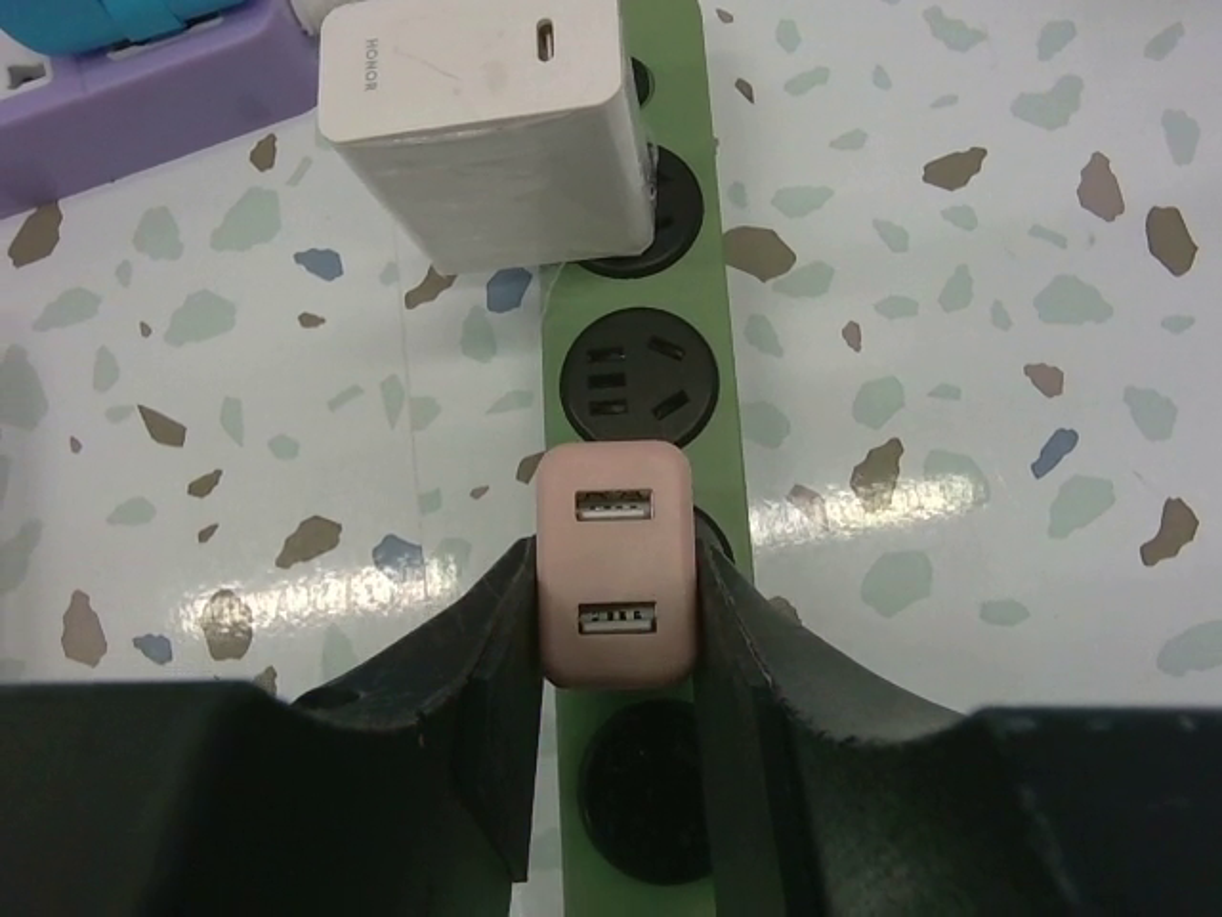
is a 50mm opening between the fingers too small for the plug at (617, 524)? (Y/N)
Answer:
N.
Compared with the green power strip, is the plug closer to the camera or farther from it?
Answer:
Closer.
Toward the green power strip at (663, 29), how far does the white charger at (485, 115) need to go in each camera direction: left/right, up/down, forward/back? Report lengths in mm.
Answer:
34mm right / 54mm up / 66mm forward.
